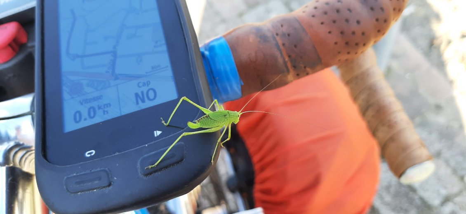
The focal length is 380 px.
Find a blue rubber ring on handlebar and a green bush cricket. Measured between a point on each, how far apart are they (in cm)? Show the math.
Blue rubber ring on handlebar: at (221, 70), depth: about 14.8 cm
Green bush cricket: at (214, 122), depth: about 13.5 cm
Gap across the image: about 2.0 cm
Depth gap = 14.8 - 13.5 = 1.3 cm
Total distance = sqrt(gap across the image^2 + depth gap^2) = sqrt(2.0^2 + 1.3^2) = 2.4 cm
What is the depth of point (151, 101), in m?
0.132
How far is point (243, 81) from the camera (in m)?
0.149
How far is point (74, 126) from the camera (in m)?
0.131
